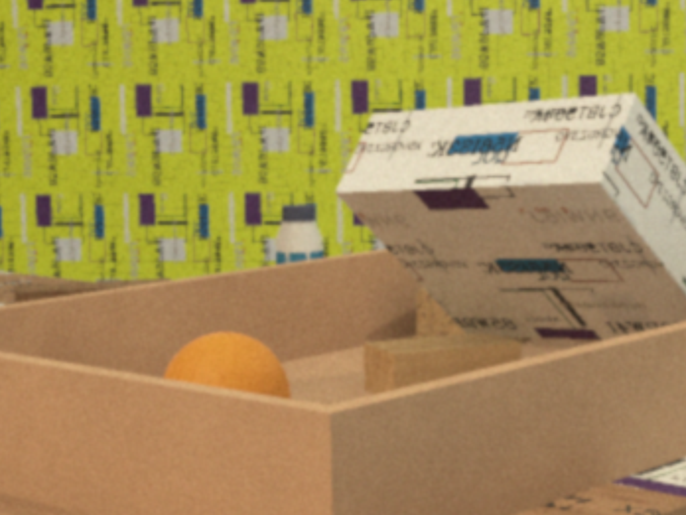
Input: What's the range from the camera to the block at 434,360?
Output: 118.8 cm
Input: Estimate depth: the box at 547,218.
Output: 108.6 cm
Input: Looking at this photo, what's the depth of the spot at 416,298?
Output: 140.2 cm
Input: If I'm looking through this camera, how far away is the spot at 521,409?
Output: 90.3 cm
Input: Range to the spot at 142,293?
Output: 122.7 cm
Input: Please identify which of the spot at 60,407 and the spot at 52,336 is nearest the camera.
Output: the spot at 60,407
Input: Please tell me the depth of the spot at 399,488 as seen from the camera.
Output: 83.4 cm
